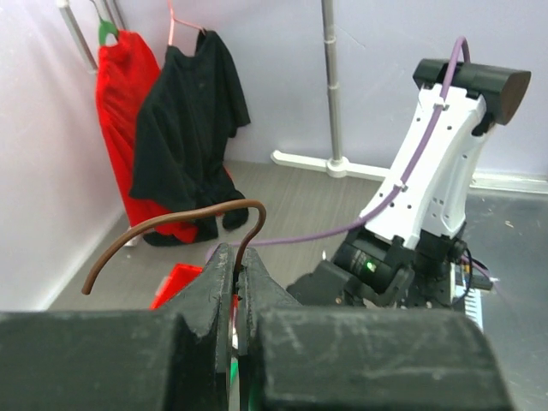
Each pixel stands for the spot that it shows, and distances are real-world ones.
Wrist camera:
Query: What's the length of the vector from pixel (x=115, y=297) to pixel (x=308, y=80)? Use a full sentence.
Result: Measured point to point, pixel (x=115, y=297) and pixel (x=308, y=80) are 26.0 inches apart.
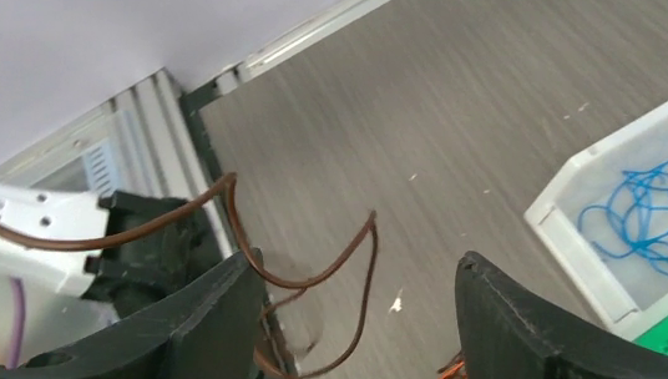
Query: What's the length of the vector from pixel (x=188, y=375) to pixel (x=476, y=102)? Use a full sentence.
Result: Measured point to point, pixel (x=188, y=375) and pixel (x=476, y=102) are 18.5 inches apart.
